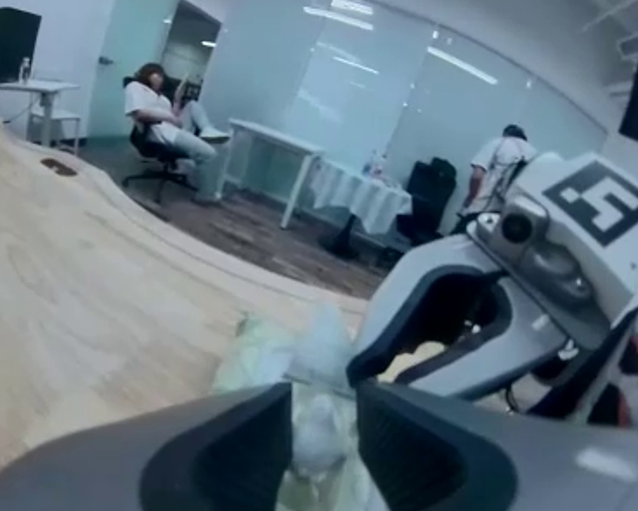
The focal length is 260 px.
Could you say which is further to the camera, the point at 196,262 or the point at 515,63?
the point at 515,63

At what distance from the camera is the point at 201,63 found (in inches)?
105.44

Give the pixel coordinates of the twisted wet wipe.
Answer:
(330,482)

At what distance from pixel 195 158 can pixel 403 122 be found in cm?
194.2

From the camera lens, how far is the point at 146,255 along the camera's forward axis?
0.847 ft

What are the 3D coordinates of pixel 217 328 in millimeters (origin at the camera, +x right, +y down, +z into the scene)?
(-89, 64, 217)

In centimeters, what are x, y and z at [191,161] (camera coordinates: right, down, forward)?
(-111.6, -81.9, 208.4)

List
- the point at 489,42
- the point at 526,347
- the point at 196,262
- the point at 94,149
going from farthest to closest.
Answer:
the point at 94,149 > the point at 489,42 > the point at 196,262 > the point at 526,347

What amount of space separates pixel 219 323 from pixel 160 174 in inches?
93.22

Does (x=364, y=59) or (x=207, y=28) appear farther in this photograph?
(x=207, y=28)

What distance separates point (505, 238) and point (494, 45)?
311.9cm

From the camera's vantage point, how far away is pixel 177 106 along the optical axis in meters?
2.04

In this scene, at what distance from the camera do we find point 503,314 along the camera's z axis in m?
0.12

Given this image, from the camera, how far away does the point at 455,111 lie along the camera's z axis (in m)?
2.18

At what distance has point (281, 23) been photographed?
2.23m

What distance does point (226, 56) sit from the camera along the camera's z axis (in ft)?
8.10

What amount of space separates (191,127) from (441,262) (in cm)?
249.6

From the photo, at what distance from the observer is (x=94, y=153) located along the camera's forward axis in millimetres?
2237
